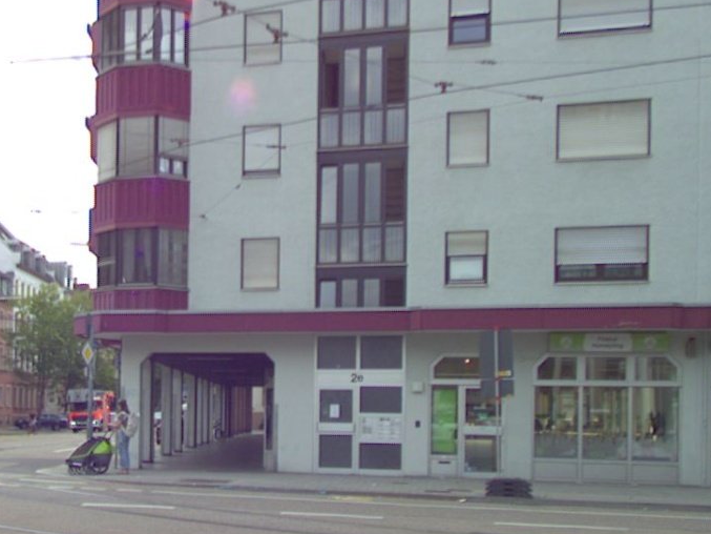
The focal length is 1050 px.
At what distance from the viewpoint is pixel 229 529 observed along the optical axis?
12644 mm

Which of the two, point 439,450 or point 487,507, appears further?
point 439,450

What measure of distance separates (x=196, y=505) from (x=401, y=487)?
676cm

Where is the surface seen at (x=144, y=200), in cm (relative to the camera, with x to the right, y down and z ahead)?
(-523, -169, 2615)

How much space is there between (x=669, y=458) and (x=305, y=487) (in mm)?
8915

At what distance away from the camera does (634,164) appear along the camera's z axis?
26174mm

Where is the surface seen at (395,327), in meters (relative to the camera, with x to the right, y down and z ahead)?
(0.85, 1.38, 25.15)

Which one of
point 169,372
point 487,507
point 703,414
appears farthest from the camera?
point 169,372

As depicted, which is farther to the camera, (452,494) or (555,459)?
(555,459)

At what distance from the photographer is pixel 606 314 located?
80.6ft

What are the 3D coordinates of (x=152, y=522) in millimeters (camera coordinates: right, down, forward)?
(-2523, 3151, 13030)

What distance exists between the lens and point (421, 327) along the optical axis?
24.8m

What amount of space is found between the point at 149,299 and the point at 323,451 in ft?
18.5

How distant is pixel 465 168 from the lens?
86.8ft

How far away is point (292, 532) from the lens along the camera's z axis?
41.5 feet

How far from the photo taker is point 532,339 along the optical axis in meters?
25.8

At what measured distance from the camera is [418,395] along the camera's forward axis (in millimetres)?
25830

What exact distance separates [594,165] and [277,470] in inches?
390

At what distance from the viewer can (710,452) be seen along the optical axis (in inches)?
992

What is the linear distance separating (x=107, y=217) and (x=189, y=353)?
4.01 metres

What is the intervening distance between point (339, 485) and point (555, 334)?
6.68 meters

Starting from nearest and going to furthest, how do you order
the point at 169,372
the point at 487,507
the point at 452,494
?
the point at 487,507, the point at 452,494, the point at 169,372
